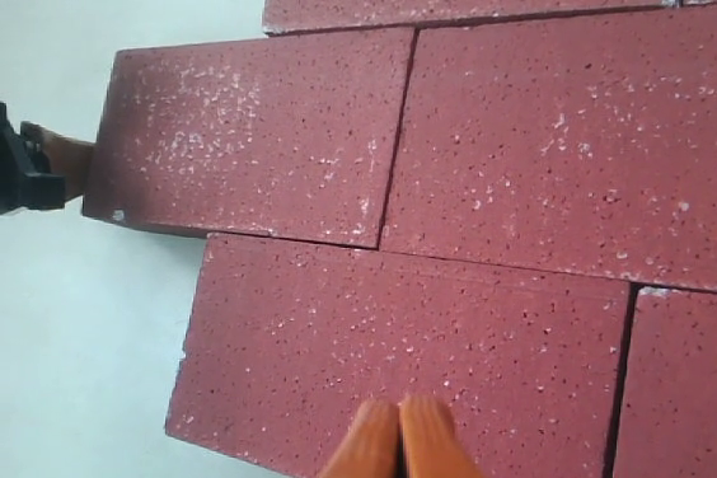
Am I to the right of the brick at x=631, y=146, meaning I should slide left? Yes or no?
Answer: No
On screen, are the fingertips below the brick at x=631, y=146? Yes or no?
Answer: Yes.
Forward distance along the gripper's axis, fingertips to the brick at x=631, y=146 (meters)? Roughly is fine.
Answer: 0.17 m forward.
